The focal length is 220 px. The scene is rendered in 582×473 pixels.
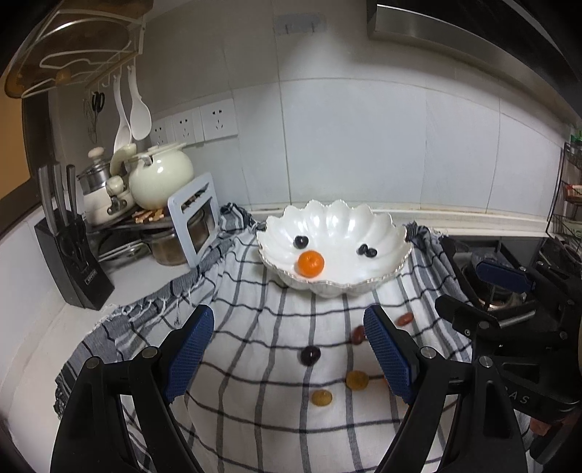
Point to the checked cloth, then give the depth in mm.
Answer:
(255,418), 200 mm

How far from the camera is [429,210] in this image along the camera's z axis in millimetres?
502

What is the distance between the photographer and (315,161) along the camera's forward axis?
18.99 inches

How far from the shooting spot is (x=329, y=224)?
505 mm

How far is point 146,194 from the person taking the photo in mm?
384

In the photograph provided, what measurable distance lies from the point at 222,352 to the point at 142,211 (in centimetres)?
36.1

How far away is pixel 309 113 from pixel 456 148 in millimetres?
377

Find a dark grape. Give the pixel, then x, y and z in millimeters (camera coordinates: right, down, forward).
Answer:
(310, 355), at (27, 134, 253)

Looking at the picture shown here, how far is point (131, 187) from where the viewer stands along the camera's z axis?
1.237ft

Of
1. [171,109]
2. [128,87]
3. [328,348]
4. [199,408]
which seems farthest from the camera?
[171,109]

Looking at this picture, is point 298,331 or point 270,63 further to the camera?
point 270,63

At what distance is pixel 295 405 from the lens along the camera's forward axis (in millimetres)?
214

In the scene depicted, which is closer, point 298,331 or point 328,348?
point 328,348

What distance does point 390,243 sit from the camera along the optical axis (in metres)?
0.414

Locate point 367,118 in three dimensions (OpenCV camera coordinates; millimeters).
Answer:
(174, -280, 408)

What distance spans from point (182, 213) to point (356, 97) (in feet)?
1.407

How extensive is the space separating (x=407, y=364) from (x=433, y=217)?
1.852 feet

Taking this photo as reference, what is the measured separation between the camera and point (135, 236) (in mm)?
498

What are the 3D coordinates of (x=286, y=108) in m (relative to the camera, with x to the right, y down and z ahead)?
(-0.005, -0.300, 0.419)
